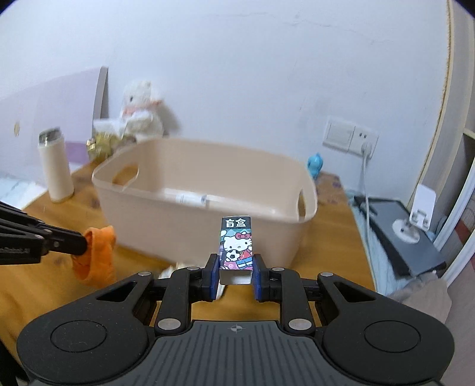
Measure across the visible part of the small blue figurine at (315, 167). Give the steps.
Real size ≈ 5.3 cm
Opposite edges: (310, 156), (319, 173)
Size in pixels = √((319 − 310)² + (173 − 156)²) = 19 px
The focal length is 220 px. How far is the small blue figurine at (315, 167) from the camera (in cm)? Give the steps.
Distance from the camera = focal length × real size ÷ size in pixels = 220 × 5.3 ÷ 19 = 61.4 cm
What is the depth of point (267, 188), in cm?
41.6
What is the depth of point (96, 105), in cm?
62.7
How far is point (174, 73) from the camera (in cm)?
59.4
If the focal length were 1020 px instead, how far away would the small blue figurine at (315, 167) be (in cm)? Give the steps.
Distance from the camera = focal length × real size ÷ size in pixels = 1020 × 5.3 ÷ 19 = 284.5 cm
